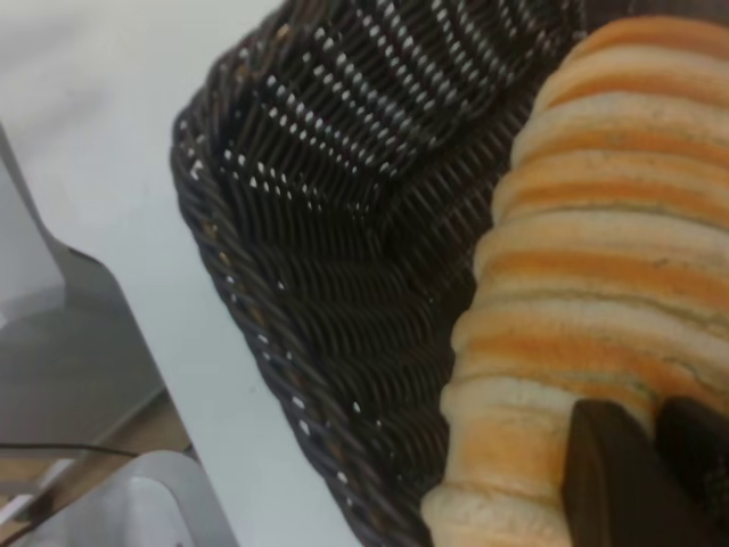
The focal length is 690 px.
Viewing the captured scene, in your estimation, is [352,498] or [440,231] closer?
[352,498]

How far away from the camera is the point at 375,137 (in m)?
0.285

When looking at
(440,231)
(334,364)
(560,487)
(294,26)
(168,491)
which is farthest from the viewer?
(168,491)

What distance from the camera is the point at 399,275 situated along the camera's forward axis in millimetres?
289

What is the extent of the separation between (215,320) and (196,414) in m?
0.044

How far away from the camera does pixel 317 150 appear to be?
272 millimetres

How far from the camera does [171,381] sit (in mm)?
331

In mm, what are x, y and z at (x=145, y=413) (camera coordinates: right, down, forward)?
(-373, 234, 1218)

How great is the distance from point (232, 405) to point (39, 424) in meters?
0.882

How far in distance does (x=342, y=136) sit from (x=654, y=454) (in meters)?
0.197

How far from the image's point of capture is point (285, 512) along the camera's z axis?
0.961 ft

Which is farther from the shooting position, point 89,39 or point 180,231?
point 89,39

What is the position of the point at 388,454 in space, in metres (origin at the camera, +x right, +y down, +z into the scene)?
(0.008, 0.050, 0.197)

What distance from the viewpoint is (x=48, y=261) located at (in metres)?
0.883

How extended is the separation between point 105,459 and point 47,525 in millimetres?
549

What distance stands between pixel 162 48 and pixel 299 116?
0.175m

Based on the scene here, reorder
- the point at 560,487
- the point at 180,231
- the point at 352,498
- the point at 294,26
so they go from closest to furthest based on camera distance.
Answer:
the point at 560,487, the point at 352,498, the point at 294,26, the point at 180,231

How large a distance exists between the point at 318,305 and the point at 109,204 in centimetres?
19.0

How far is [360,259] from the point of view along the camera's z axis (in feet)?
0.932

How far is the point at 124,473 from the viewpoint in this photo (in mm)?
677

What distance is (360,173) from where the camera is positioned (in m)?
0.293

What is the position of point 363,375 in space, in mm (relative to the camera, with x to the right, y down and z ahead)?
(2, 31, 221)

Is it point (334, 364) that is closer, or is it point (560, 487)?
point (560, 487)
